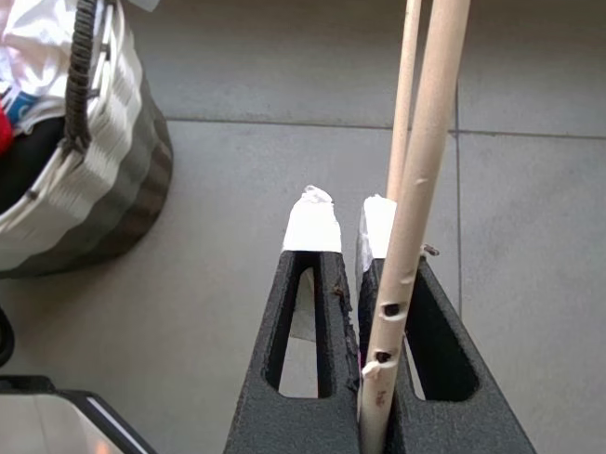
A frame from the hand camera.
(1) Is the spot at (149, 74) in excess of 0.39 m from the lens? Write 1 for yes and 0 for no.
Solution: 1
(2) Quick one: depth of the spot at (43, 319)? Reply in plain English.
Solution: From where the picture was taken, the spot at (43, 319) is about 0.753 m away.
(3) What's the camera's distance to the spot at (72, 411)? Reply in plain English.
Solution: In this image, the depth of the spot at (72, 411) is roughly 0.493 m.
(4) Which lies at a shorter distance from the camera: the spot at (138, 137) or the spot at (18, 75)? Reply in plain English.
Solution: Weighing the spot at (138, 137) against the spot at (18, 75) for camera distance, the nearer is the spot at (18, 75).
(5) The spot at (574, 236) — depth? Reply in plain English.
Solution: The distance between the camera and the spot at (574, 236) comes out to 0.799 m.
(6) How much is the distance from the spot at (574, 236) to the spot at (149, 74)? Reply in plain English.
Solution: The real-world distance between the spot at (574, 236) and the spot at (149, 74) is approximately 0.616 m.
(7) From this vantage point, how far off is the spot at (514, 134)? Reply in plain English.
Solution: The photo places the spot at (514, 134) at a depth of 0.826 m.
